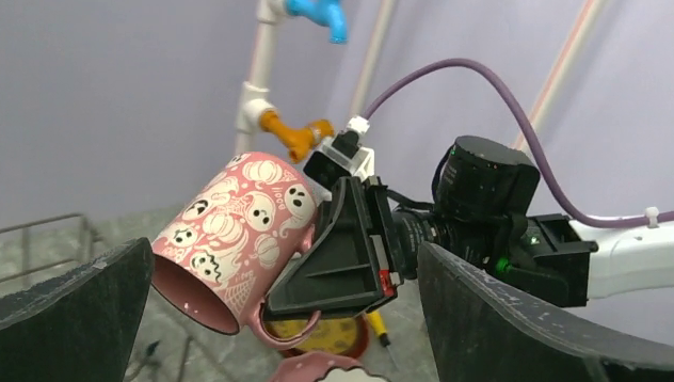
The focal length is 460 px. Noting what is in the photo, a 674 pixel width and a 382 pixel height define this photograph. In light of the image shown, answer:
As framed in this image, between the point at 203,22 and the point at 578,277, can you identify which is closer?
the point at 578,277

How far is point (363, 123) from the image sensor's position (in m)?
0.418

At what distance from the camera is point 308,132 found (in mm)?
575

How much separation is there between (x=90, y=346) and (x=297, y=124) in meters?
0.962

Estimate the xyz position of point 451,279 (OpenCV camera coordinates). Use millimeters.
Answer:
(28, 22, 117)

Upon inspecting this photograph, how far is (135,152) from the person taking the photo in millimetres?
773

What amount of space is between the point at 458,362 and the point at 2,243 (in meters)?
0.768

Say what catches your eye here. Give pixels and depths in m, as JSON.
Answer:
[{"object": "yellow-centred plate", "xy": [329, 336], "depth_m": 0.702}]

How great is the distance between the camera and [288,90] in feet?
3.189

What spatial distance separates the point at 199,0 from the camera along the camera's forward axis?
2.366 ft

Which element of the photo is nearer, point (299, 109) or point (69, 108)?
point (69, 108)

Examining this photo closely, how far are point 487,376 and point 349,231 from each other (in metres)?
0.264

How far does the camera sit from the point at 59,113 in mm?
646

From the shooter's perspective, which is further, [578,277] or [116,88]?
[116,88]

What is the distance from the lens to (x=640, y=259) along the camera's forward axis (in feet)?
1.264

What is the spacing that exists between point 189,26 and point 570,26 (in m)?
0.600

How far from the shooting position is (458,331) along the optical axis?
11.2 centimetres

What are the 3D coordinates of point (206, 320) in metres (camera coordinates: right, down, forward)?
(-0.091, 0.090, 0.314)
